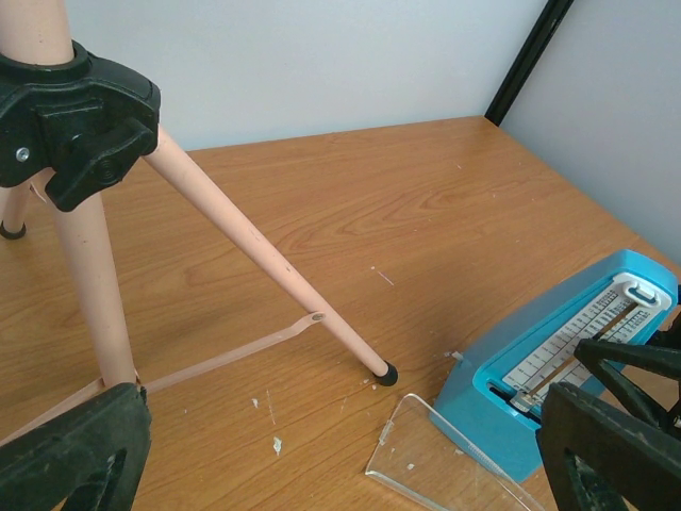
> How far in front of the end effector tip, along its axis, is the stand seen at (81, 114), in cm? No need to be exact.
6cm
> Find the depth of the leg seen at (168, 160). Use cm. No need to be exact.
16cm
> State the lateral offset of the leg seen at (168, 160) with respect to the gripper tips. Use cm. No need to be exact.
left 7cm
> Checking alignment with the stand: does the arm go left or right?
left
> Estimate the vertical offset, in the tool frame, from the end-effector axis to the leg seen at (168, 160). Use cm. No need to be exact.
up 4cm
